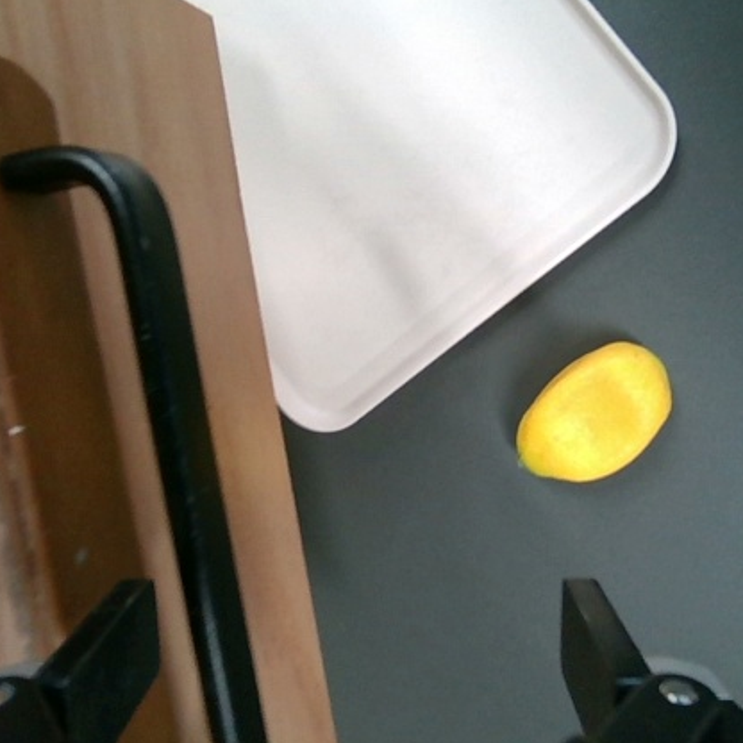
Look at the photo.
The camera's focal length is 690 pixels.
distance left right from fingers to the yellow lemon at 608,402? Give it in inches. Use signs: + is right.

4.4

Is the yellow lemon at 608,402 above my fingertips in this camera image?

yes

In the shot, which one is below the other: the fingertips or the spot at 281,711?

the spot at 281,711

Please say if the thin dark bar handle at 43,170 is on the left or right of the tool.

left

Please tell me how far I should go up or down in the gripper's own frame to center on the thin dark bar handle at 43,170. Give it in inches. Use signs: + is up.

3.6

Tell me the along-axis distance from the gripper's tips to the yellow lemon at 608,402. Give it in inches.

7.1

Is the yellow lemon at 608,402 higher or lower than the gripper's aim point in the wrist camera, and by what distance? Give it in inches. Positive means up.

0.3

